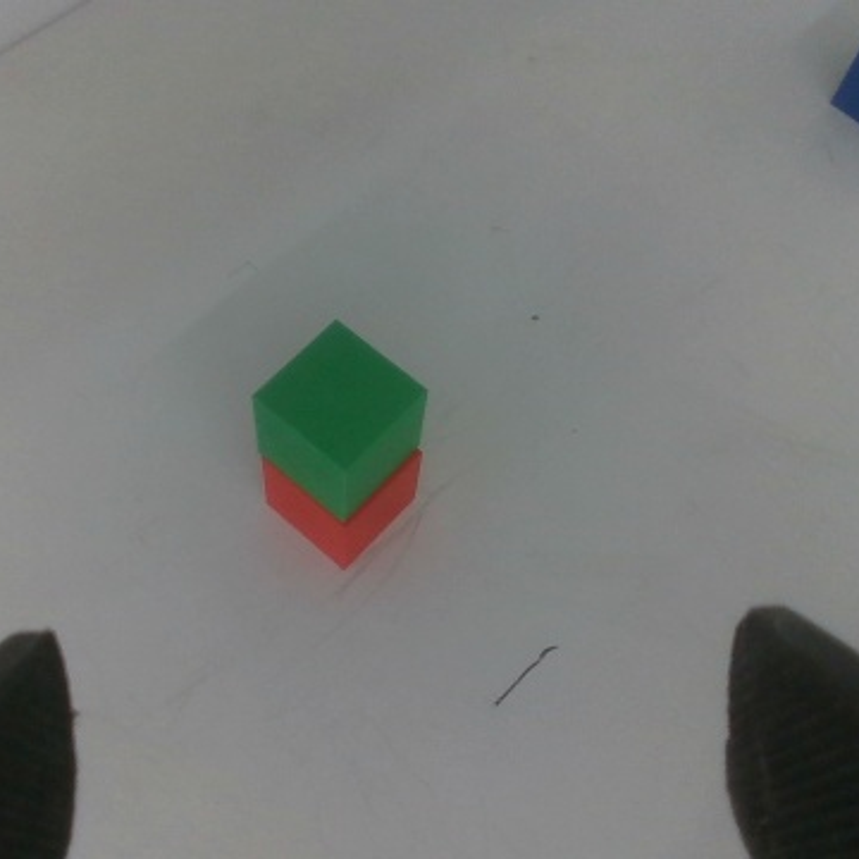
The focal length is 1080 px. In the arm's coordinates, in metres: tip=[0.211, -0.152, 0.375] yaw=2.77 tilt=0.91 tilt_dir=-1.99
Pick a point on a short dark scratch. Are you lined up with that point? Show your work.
Short dark scratch: at (523, 674)
Where the gripper would land, going straight down: below the image
Error right in the image ≈ 0.076 m
Error up in the image ≈ 0.118 m
Image right, in the arm's axes = (cos(yaw), sin(yaw)) = (cos(2.77), sin(2.77)) = (-0.932, 0.363)
Image up, in the arm's axes = (-sin(yaw), cos(yaw)) = (-0.363, -0.932)
Move = error right × image right + error up × image up = 0.076 × (-0.932, 0.363) + 0.118 × (-0.363, -0.932) = (-0.114, -0.082) m
Target = tip + move = (0.211, -0.152) + (-0.114, -0.082) = (0.097, -0.234) m
Distance to move = √((-0.114)² + (-0.082)²) = 0.140 m
Lined up (within 0.02 m)? 0.140 ≥ 0.02, so no
